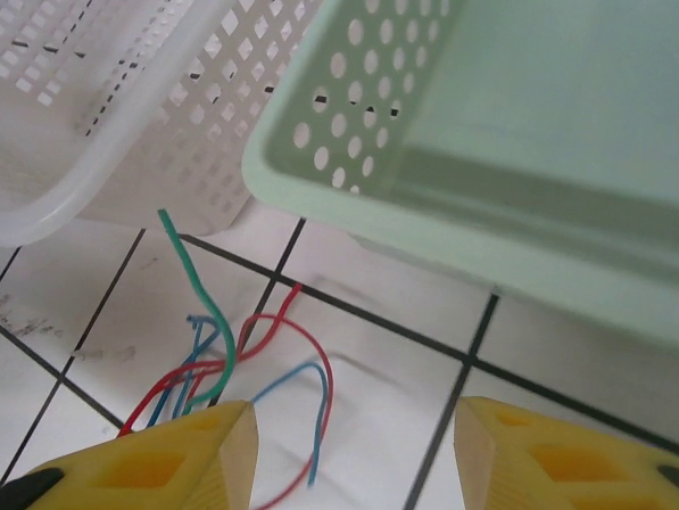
Where along the depth axis is pixel <262, 235>, counting from the camera?
1) 15.9 centimeters
2) 23.3 centimeters
2
Depth reading at pixel <81, 406>?
1) 49.6 centimeters
2) 213.0 centimeters
3) 24.0 centimeters
4) 102.8 centimeters
3
Is pixel <365, 30> less than 10 centimeters away from where the picture was taken?
1) No
2) Yes
1
How far into the scene is pixel <261, 277>, counting from the camera?
1) 64.0 centimeters
2) 37.9 centimeters
3) 22.5 centimeters
4) 108.0 centimeters
3
Less than 30 centimeters from the camera: is that where pixel <596, 19> is?
1) No
2) Yes
2
camera to pixel <483, 68> distance pls
1) 34.5 centimeters
2) 21.4 centimeters
2
what is distance of pixel <134, 421> to the camera
1) 22.3 centimeters
2) 47.7 centimeters
3) 10.4 centimeters
1
